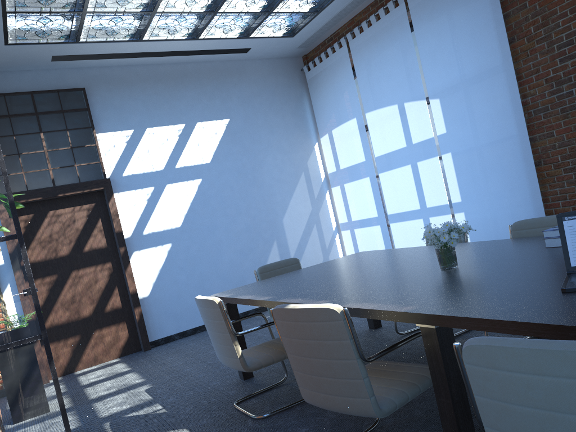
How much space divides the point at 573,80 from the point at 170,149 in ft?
16.9

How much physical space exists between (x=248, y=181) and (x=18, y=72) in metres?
3.45

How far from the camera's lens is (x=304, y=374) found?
2527mm

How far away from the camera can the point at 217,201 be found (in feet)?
25.1

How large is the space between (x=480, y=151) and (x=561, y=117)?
0.97m

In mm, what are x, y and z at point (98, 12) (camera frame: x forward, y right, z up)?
(5464, -2075, 2447)

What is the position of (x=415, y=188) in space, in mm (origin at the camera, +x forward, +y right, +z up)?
(6789, 1743, 643)

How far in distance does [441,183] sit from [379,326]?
2.21 m

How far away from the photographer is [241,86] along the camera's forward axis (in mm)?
7982

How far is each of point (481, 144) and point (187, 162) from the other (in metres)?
4.12

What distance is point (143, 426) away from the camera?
3.94 metres

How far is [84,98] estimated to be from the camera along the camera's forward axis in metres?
6.80

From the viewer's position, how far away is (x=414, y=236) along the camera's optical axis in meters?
7.01

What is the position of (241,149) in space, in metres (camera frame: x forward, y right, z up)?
(7.89, -0.74, 1.36)

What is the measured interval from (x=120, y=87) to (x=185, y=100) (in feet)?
3.08

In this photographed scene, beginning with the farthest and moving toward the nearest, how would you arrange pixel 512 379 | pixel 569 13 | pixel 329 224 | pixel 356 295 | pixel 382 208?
pixel 329 224, pixel 382 208, pixel 569 13, pixel 356 295, pixel 512 379

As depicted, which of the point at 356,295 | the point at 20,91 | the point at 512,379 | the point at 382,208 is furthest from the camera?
the point at 382,208

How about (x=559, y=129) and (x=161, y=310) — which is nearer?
(x=559, y=129)

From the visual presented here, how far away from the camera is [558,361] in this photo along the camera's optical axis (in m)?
1.13

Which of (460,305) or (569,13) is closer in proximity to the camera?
(460,305)

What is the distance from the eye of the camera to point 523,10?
16.6 feet

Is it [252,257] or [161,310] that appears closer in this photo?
[161,310]

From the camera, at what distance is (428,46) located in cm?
608
